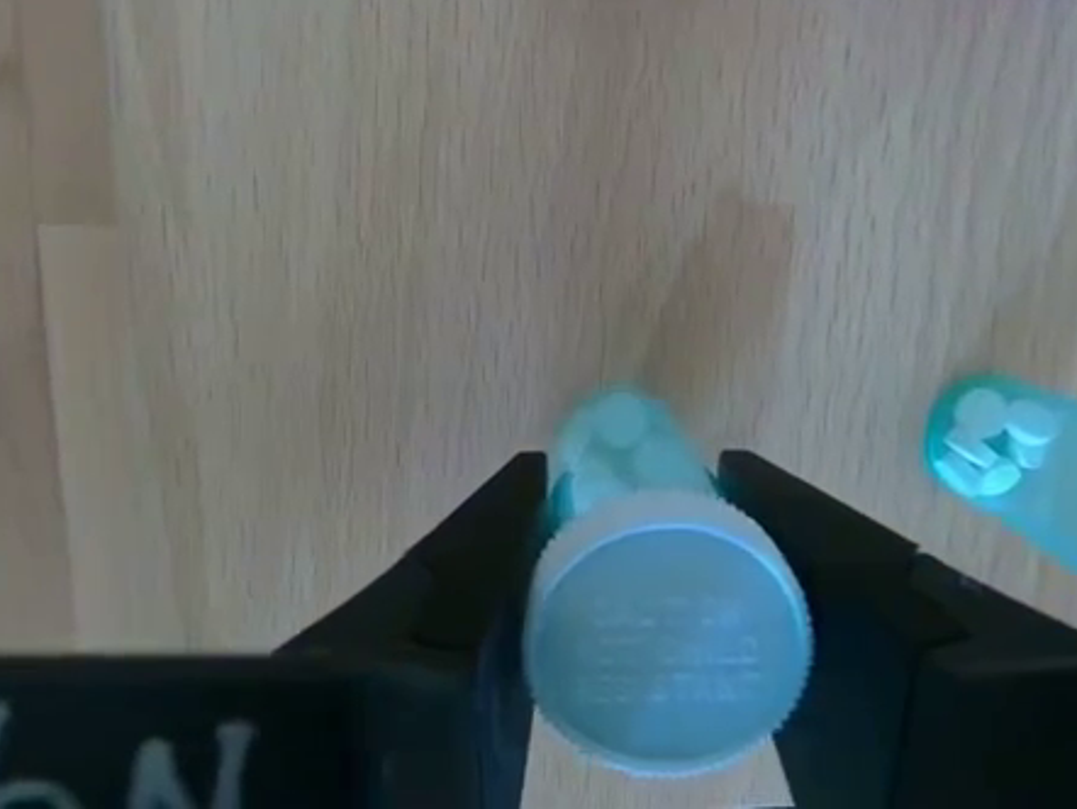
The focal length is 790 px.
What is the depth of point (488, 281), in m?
0.120
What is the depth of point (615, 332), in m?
0.124
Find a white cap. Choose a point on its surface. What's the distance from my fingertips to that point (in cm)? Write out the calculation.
Where the fingertips would meet: pixel (628, 496), depth ≈ 10.9 cm
White cap: pixel (668, 627), depth ≈ 7.0 cm
Ahead = object depth − fingertip depth = 7.0 − 10.9 = -3.9 cm
Right of the fingertips ≈ 0.0 cm
Down from the fingertips ≈ 0.5 cm
Straight-line distance = √(ahead² + right² + down²) = √((-3.9)² + 0.0² + 0.5²) = 3.9 cm
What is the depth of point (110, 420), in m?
0.165
